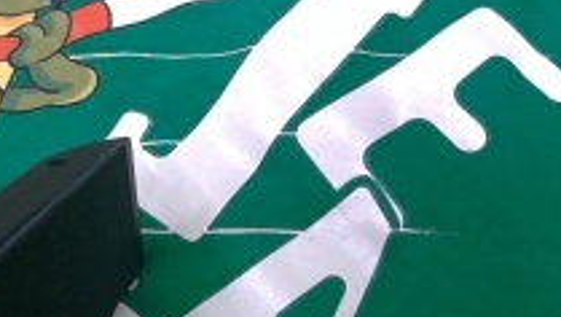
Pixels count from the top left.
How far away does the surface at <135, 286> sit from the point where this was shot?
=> 99 millimetres.
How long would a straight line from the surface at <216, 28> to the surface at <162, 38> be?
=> Roughly 11 millimetres in a straight line.
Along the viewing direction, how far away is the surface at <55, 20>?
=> The depth is 122 millimetres.
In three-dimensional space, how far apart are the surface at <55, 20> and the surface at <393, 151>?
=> The distance is about 73 millimetres.
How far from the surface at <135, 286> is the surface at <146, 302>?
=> roughly 3 millimetres
